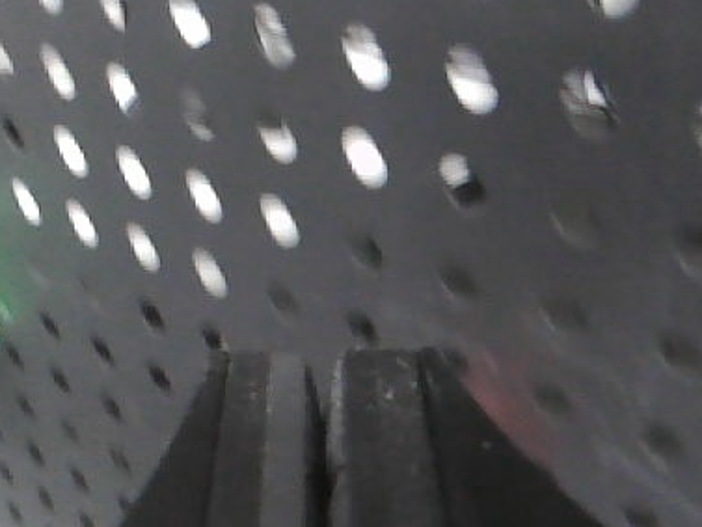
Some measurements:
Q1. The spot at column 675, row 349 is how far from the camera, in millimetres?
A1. 136 millimetres

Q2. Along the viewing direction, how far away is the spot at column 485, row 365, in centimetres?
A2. 15.3 centimetres

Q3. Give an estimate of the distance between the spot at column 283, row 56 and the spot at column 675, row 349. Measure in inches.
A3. 2.9 inches

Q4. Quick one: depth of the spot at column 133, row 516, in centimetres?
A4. 8.3 centimetres

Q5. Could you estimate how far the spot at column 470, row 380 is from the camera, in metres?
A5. 0.155 metres

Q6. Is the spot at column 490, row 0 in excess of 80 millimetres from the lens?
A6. yes

